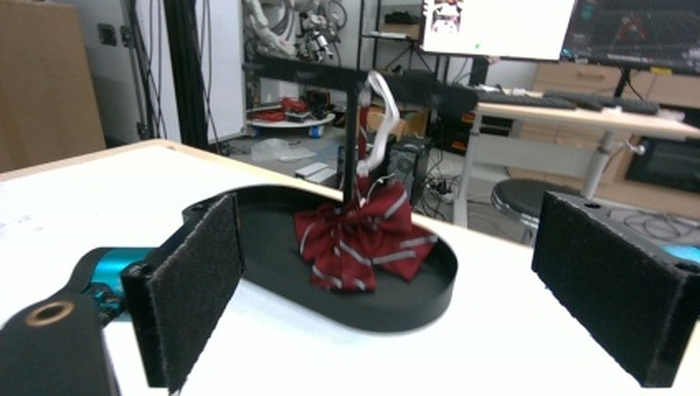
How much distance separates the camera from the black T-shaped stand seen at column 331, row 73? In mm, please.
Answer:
352 mm
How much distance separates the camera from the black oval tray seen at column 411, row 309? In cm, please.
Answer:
28.9 cm
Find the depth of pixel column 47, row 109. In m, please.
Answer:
1.617 m
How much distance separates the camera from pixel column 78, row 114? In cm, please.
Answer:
172.7 cm
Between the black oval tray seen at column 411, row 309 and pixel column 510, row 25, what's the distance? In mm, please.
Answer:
1619 mm
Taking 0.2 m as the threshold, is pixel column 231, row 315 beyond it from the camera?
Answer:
yep
